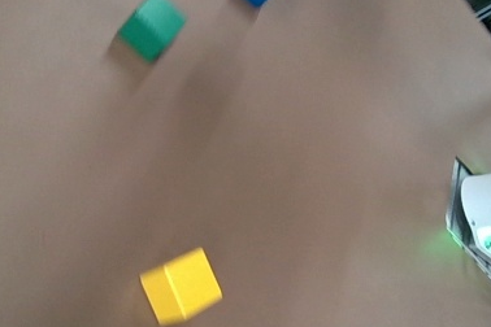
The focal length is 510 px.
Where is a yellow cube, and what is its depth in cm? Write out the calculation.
Pixel: (182, 284)
Opposite edges: (150, 303), (215, 273)
Size in pixels = sqrt((215 - 150)**2 + (303 - 273)**2) = 72 px
Real size ~ 6.9 cm
Distance = focal length * real size / size in pixels = 510 * 6.9 / 72 = 48.9 cm
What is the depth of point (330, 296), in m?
0.657
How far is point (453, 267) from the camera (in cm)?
88.1
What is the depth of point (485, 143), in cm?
115.5
